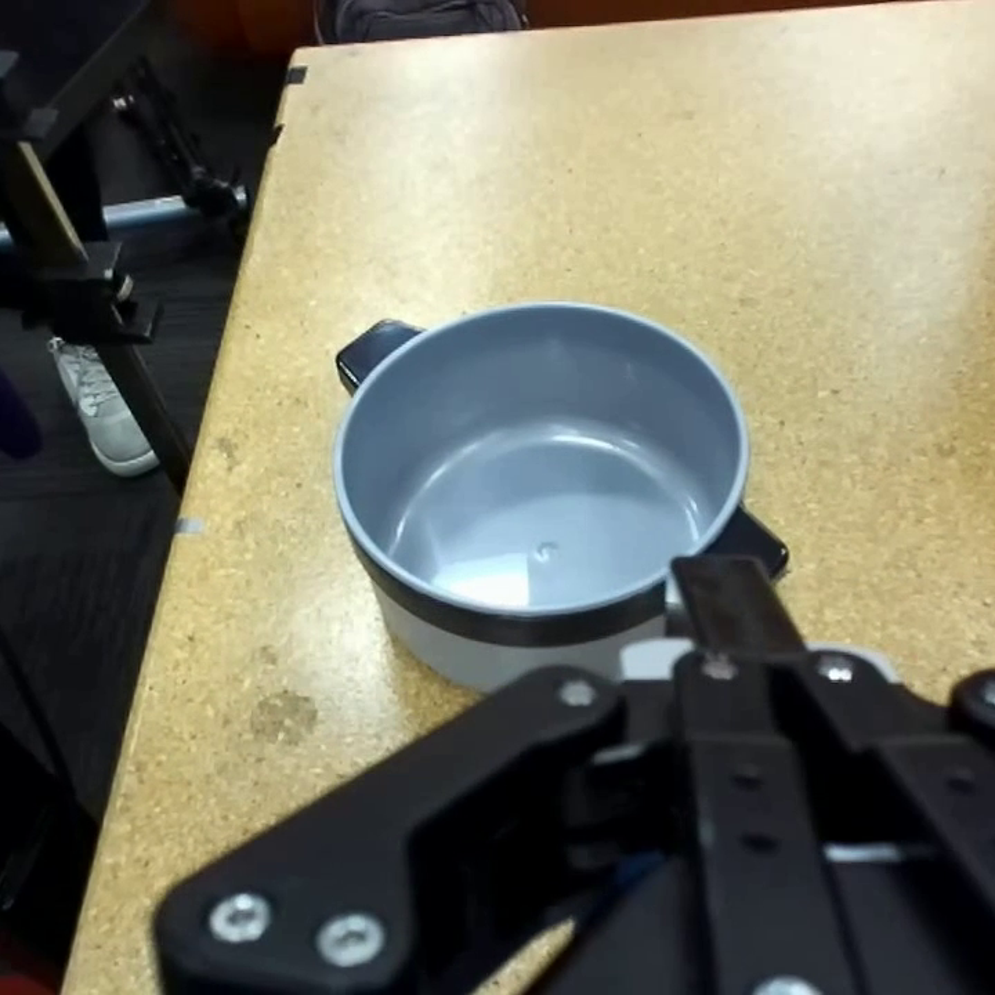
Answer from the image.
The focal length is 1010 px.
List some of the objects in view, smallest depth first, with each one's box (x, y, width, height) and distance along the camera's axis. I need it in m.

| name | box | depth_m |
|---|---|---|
| gray pot | [334, 303, 452, 385] | 0.362 |
| white sneaker | [48, 337, 111, 140] | 1.323 |

